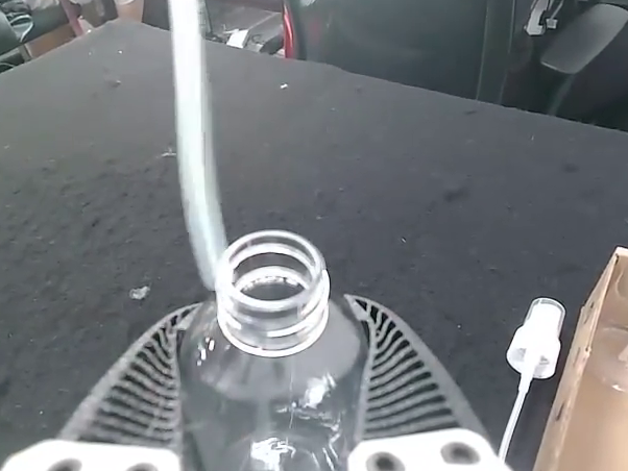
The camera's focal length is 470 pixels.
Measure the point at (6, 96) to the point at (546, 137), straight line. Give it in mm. ~521 millimeters
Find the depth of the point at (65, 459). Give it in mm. ~75 millimeters
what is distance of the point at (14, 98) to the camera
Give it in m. ~0.482 meters
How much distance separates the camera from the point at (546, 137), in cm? ~38.5 centimeters
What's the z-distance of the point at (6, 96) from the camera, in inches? ~19.1 inches
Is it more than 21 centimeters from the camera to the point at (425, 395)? No
